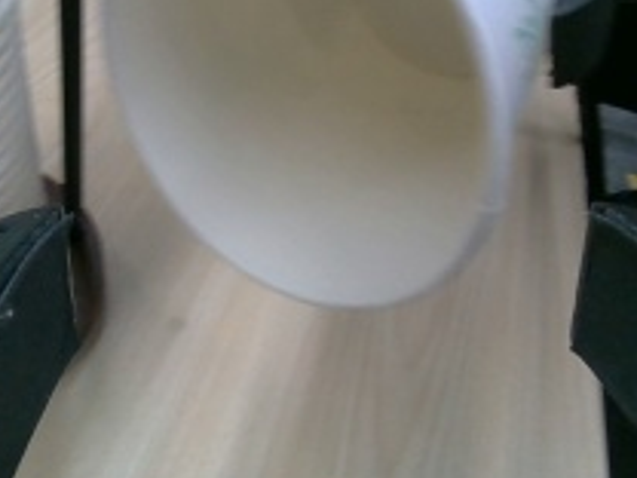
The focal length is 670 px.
**Which one is closer up, point (528, 375) or point (439, 19)?**
point (439, 19)

**Which has the larger distance to the camera, point (592, 56) or point (120, 427)?**
point (120, 427)

**Estimate how far from the lens point (356, 4) is. I need it in centimeters. Just the number.**
15.8

**What depth would a depth sensor at the camera report for point (626, 341) in centimeters? Just the number.**
8.1

**i need the depth for point (457, 421)
I need it in centimeters. Just the number.**
23.2

**I'd like to know the distance between point (356, 4) and point (528, 375). I need it in centimeters. Just the number.**
15.7

